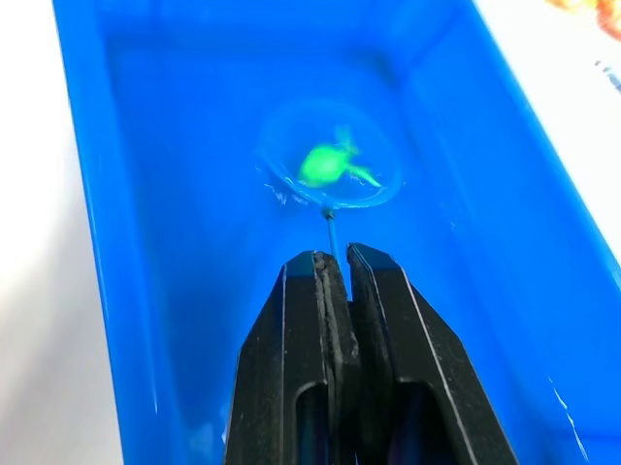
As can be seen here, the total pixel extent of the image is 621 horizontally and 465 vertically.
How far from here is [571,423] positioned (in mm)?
175

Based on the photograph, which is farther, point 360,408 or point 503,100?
point 503,100

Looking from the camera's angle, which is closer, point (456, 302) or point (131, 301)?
point (131, 301)

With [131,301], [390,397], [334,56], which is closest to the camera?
[390,397]

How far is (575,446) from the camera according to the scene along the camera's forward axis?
172 millimetres

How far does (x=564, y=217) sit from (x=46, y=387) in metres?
0.221

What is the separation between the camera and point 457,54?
0.678ft

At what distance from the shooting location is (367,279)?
0.074 metres

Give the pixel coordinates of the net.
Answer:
(302,193)

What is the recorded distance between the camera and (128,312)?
11.0 cm

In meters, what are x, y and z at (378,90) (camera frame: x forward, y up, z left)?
(0.243, 0.089, -0.044)

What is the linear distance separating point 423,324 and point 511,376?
161 mm

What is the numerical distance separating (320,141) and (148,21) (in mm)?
100

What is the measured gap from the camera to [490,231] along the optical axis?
204 mm

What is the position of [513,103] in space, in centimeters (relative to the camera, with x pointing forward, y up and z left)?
(18.3, 6.2, -9.9)

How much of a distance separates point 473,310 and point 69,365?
185 mm

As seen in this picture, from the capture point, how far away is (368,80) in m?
0.243

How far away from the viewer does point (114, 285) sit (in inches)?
4.18
